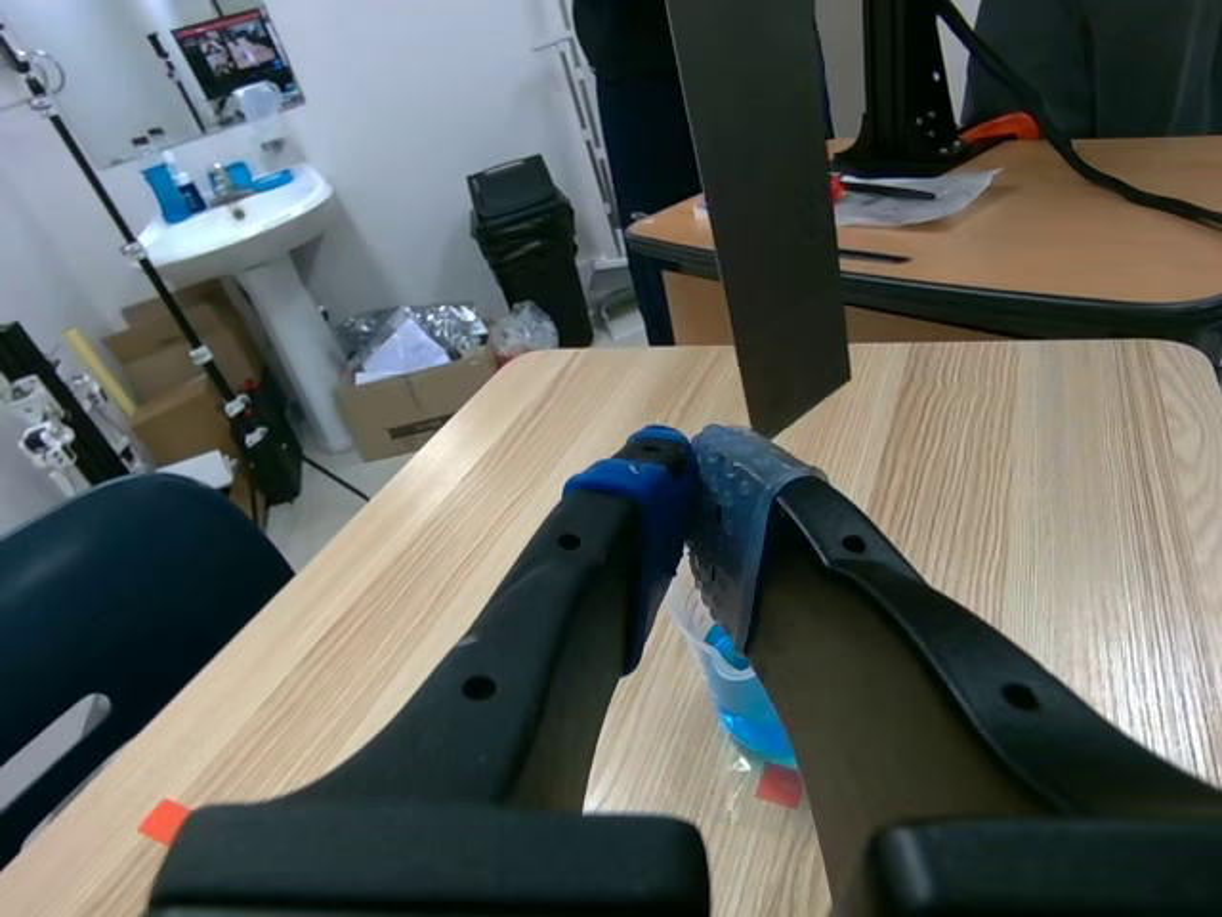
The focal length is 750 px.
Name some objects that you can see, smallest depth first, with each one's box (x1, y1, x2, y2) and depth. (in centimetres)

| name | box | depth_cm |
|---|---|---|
| clear plastic cup | [668, 588, 796, 768] | 31.5 |
| red tape | [756, 764, 804, 808] | 34.0 |
| red tape | [139, 799, 193, 846] | 40.7 |
| brown desk | [0, 342, 1222, 917] | 44.6 |
| dark blue chair | [0, 476, 292, 869] | 61.7 |
| brown desk | [628, 138, 1222, 350] | 66.7 |
| white paper | [834, 170, 1001, 227] | 82.5 |
| black tripod stand | [0, 23, 369, 506] | 205.3 |
| cardboard box | [132, 376, 239, 466] | 206.3 |
| white sink | [139, 164, 353, 453] | 207.4 |
| cardboard box | [103, 304, 263, 401] | 220.5 |
| cardboard box | [338, 350, 496, 460] | 221.5 |
| white paper | [353, 317, 451, 386] | 222.8 |
| blue bottle | [174, 172, 208, 214] | 223.4 |
| black trash bin | [468, 155, 592, 348] | 228.8 |

